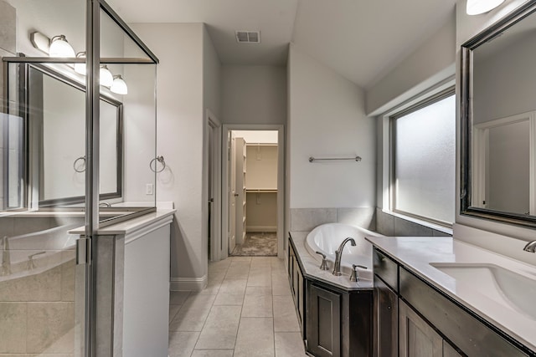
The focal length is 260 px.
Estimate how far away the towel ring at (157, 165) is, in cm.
281.2
